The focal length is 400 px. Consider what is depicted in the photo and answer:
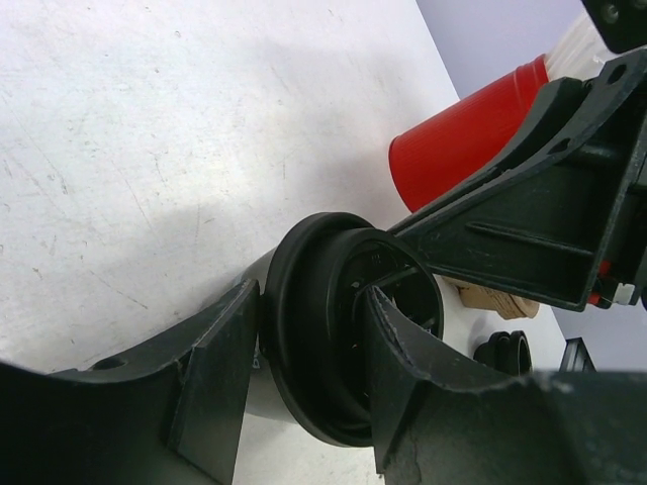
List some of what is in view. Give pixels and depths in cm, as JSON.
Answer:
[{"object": "red cup", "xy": [465, 131], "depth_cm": 34.8}, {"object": "round black lid", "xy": [312, 344], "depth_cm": 13.0}]

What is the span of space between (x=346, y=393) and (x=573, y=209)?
0.113 metres

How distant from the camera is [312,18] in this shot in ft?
1.219

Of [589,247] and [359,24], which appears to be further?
[359,24]

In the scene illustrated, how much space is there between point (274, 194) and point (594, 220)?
0.605ft

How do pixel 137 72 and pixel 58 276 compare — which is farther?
pixel 137 72

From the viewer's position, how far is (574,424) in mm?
30

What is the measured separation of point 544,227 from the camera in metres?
0.158

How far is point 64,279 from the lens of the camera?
0.562 feet

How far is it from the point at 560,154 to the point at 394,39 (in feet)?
1.363

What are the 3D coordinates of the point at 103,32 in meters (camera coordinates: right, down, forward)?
(-0.119, -0.118, 0.216)

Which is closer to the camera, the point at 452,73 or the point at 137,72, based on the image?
the point at 137,72

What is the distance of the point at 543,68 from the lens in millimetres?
307

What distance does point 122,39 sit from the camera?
22.3 centimetres

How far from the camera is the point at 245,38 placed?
29.6 centimetres

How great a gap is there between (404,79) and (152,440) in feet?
1.627

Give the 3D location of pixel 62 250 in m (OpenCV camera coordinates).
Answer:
(-0.114, 0.001, 0.174)

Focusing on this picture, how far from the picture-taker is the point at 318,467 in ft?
0.779
